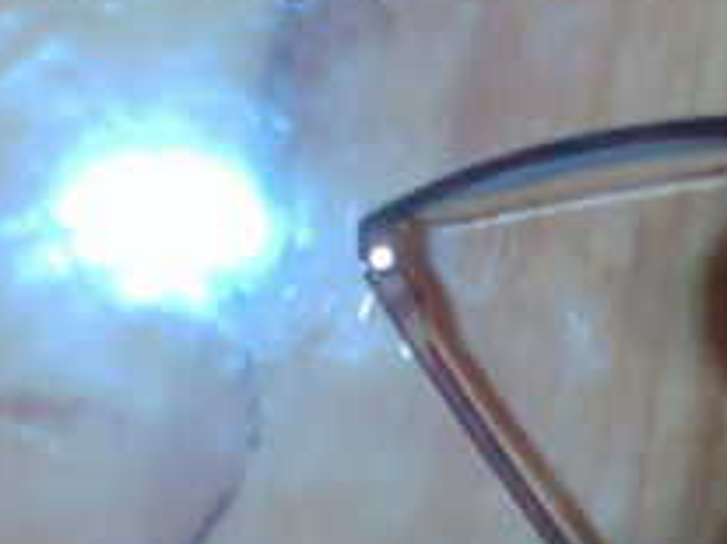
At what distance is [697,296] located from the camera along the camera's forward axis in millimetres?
220

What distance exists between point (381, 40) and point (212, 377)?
0.172 feet

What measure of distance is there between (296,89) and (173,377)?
0.142 feet

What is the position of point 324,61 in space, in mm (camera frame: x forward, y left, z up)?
(222, 5, 29)

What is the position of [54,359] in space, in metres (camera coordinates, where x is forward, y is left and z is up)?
(0.224, 0.042, -0.012)

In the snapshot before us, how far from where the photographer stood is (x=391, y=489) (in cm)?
22.2

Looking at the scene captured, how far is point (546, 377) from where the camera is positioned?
0.221 m

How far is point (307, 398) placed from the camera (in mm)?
223

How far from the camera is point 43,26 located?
224 mm

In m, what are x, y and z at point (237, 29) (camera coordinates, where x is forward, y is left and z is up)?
(0.223, 0.017, 0.034)

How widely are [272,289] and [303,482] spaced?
2.7 centimetres

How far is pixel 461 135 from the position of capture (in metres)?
0.221

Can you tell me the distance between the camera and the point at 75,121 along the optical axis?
224mm

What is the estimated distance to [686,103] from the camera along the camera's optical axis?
0.721 ft

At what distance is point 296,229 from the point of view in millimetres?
223

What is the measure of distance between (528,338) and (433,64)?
4.1cm
